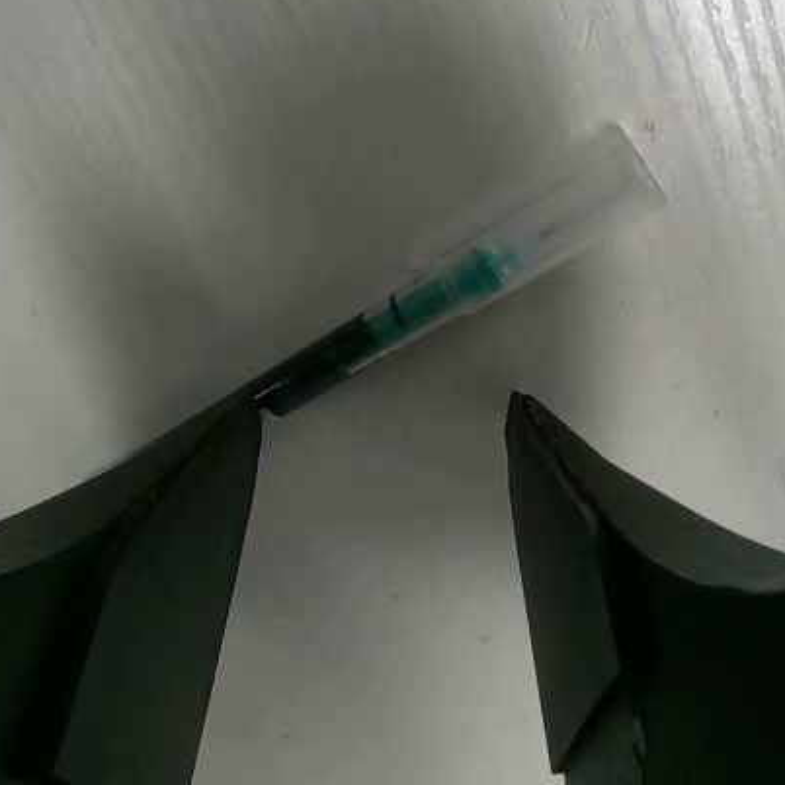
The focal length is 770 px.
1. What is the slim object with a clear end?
It looks like a pen with a transparent cap.
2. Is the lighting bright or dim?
Dim
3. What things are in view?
A pen with a clear cap, two dark gripper fingers and a pale surface are in view.
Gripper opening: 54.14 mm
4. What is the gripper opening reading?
54.14 mm
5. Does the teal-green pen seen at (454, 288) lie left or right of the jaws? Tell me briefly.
To grasp the teal-green pen seen at (454, 288), the jaws have to slide right.
